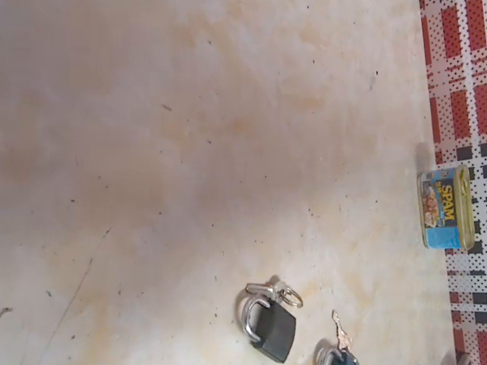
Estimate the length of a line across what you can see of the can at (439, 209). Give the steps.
Actual span: about 6.0 cm
Edges: (422, 211), (471, 207)
Apparent span = sqrt((471 - 422)^2 + (211 - 207)^2) = 49 px
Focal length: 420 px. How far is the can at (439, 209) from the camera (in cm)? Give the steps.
Distance from the camera = focal length * actual span / apparent span = 420 * 6.0 / 49 = 51.4 cm
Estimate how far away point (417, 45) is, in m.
0.57
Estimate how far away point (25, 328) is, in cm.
17.0
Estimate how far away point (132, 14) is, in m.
0.22
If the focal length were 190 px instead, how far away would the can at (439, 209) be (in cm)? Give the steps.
Distance from the camera = focal length * actual span / apparent span = 190 * 6.0 / 49 = 23.3 cm
